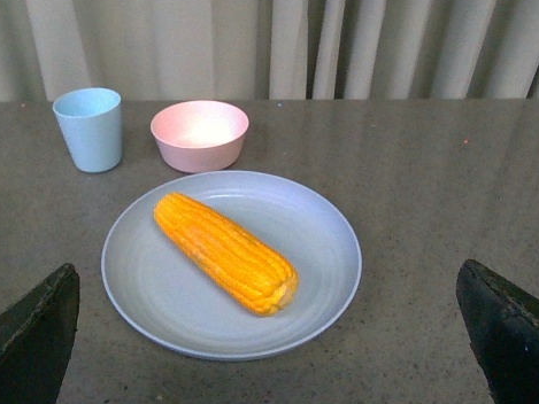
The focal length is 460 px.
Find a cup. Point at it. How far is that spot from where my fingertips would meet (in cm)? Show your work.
Where the fingertips would meet: pixel (265, 274), depth ≈ 10.0 cm
Cup: pixel (99, 102), depth ≈ 55.6 cm
Ahead = object depth - fingertip depth = 55.6 - 10.0 = 45.6 cm
Right of the fingertips ≈ -16.5 cm
Down from the fingertips ≈ -10.7 cm
Distance = √(ahead² + right² + down²) = √(45.6² + (-16.5)² + (-10.7)²) = 49.7 cm
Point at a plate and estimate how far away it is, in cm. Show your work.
Position in the image: (158, 289)
Edges: (101, 265), (361, 265)
Apparent size = 361 - 101 = 260 px
Real size ≈ 21.4 cm
Distance = focal length · real size / apparent size = 460 · 21.4 / 260 = 37.9 cm
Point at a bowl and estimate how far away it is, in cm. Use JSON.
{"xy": [199, 134], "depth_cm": 60.5}
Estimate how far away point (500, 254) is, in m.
0.429
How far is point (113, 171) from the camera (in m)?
0.548
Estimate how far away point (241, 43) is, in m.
0.684
